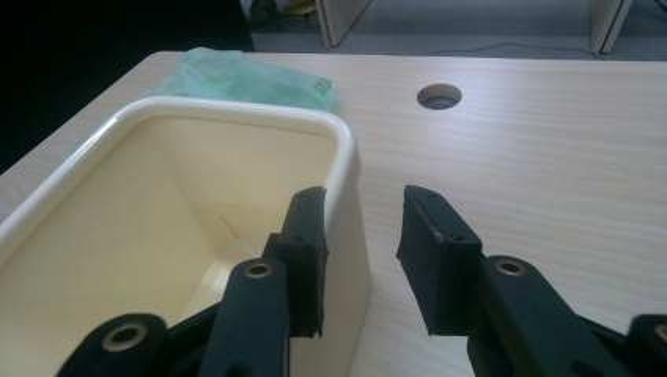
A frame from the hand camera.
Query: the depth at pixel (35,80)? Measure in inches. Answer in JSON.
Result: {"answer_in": 38.4}
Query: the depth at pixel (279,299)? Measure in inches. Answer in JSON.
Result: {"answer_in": 2.4}
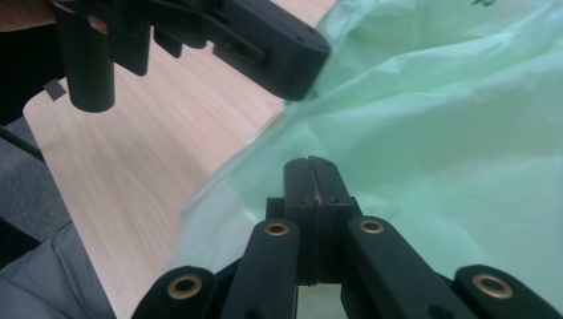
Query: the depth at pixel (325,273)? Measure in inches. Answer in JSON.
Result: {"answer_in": 3.2}
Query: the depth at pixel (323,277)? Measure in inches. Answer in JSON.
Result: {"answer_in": 3.2}
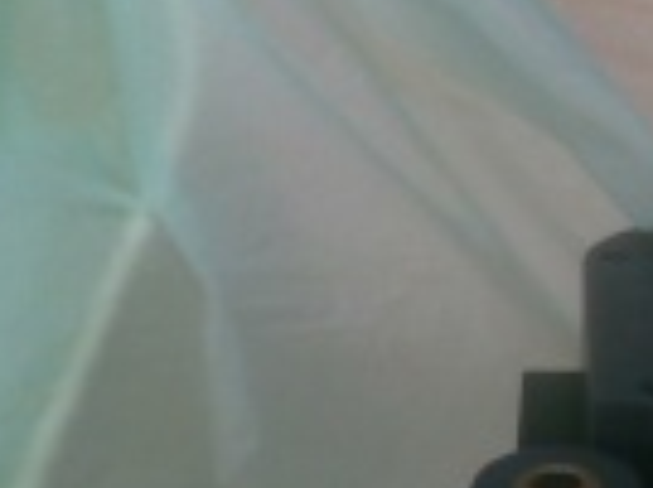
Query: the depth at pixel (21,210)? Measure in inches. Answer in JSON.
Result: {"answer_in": 10.5}
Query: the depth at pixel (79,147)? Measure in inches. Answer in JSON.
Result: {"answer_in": 10.8}
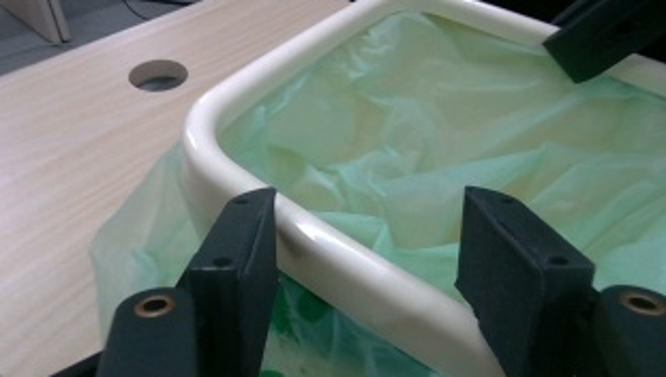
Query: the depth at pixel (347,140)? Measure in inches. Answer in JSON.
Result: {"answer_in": 7.9}
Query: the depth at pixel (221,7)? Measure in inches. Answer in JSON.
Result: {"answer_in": 19.9}
